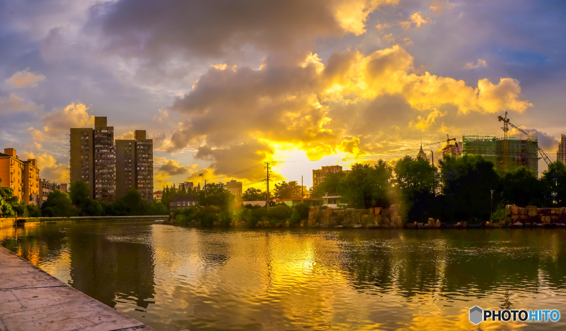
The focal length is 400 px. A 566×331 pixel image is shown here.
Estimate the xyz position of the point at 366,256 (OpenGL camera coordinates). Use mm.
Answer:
(5798, -6318, -27812)

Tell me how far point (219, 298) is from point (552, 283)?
14.4 m

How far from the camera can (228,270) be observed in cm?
2180

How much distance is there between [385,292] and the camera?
52.9ft

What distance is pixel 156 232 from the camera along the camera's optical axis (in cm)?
5862

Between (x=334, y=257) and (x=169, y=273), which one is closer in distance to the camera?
(x=169, y=273)

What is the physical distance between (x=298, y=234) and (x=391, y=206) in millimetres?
23310

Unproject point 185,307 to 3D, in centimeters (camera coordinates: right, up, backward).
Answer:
(-342, -501, -1409)

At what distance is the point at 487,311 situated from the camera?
13.3 m

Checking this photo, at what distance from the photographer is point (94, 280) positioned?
18.9 m

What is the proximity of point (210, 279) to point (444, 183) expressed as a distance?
6217 cm

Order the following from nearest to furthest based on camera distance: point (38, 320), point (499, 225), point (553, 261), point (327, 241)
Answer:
point (38, 320) → point (553, 261) → point (327, 241) → point (499, 225)

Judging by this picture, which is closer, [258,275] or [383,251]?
[258,275]

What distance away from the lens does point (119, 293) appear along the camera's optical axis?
16312 millimetres

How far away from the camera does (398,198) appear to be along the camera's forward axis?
69.6m

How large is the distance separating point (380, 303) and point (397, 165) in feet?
202

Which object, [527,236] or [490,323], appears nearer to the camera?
[490,323]

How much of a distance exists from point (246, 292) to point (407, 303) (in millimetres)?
6262

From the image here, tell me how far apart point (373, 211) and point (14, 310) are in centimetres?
6285

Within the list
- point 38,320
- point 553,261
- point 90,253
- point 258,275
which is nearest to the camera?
point 38,320

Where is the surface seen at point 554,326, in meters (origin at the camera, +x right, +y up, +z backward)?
(8.04, -4.78, -11.83)

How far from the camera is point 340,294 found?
52.1 ft

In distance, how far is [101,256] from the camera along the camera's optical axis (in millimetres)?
28453
